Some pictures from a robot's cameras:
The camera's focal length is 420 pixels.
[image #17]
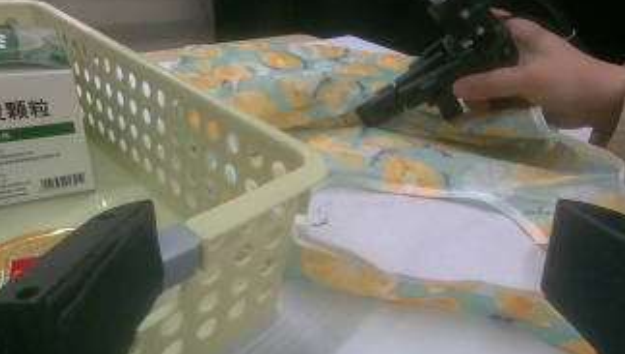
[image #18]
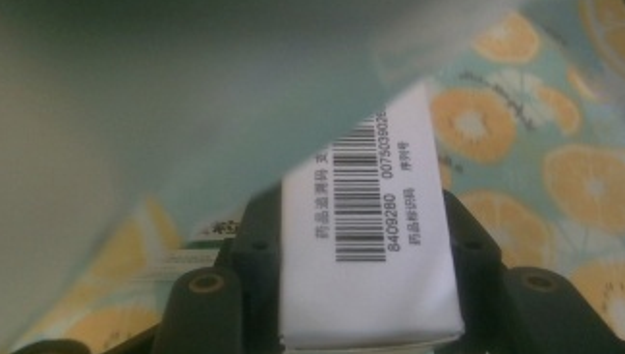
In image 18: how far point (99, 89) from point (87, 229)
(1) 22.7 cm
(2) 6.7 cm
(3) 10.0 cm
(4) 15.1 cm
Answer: 2
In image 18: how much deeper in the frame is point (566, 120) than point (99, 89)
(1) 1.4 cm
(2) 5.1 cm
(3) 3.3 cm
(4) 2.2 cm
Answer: 3
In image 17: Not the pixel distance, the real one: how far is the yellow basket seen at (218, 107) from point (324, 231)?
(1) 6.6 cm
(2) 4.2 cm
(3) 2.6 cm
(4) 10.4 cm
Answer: 4
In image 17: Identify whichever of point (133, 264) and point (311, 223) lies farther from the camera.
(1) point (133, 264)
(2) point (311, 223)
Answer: 2
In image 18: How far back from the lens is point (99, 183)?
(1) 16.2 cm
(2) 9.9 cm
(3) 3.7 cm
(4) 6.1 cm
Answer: 1
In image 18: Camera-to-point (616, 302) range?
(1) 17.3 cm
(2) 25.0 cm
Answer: 1
